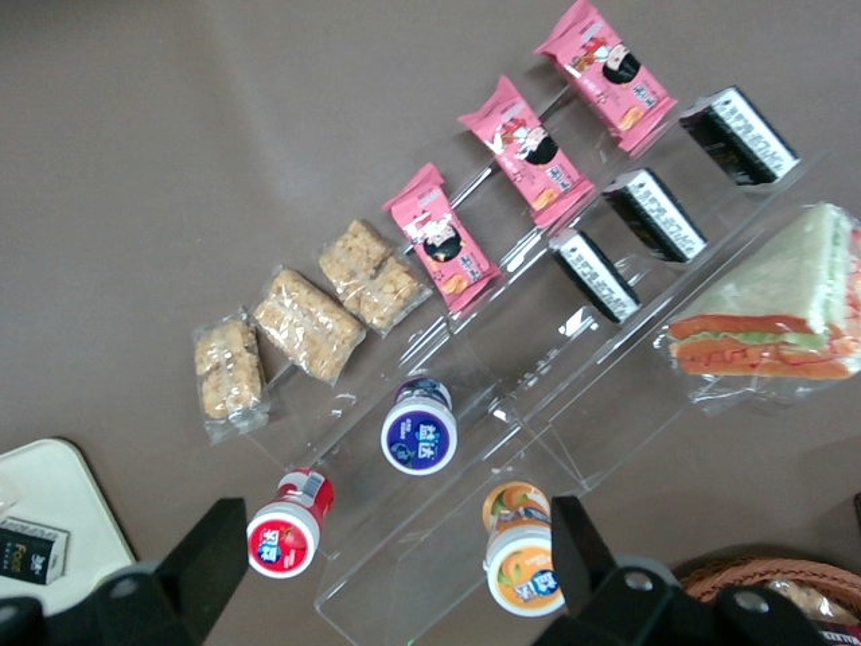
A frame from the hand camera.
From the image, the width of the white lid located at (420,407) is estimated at 0.054 m.
